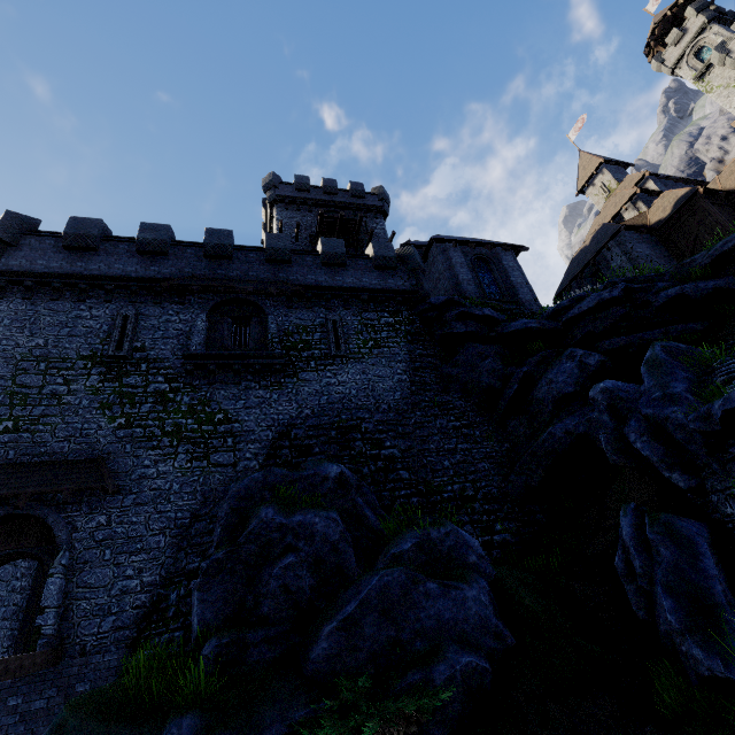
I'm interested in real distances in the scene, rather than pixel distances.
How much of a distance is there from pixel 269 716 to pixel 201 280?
1616 cm

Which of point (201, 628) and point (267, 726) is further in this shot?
point (201, 628)

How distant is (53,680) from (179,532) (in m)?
4.35

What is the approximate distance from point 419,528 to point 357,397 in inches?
291

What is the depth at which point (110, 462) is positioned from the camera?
1312 centimetres

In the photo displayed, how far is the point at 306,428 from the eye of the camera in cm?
1511

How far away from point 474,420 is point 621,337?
7.26 m

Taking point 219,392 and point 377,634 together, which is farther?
point 219,392

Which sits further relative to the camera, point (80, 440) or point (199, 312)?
point (199, 312)

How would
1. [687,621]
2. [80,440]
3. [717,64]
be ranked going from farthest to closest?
[717,64] > [80,440] > [687,621]

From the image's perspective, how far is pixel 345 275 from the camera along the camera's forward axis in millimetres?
20312

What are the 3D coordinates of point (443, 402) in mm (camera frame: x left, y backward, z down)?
(-3578, -17219, 1641)

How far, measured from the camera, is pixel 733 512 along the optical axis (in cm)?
792

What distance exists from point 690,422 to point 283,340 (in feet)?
48.6

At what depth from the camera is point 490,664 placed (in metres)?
7.61

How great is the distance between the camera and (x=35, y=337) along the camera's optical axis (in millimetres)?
14961

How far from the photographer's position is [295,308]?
61.6ft

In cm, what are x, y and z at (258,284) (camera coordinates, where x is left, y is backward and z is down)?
(532, -1802, -408)

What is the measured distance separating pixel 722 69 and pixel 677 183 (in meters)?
24.7

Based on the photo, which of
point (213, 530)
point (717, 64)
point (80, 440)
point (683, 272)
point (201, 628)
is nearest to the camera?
point (201, 628)

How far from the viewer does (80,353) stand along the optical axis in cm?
1503

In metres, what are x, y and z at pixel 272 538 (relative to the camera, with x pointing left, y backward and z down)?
(2.48, -9.60, 4.46)

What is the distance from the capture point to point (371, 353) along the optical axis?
1831 cm
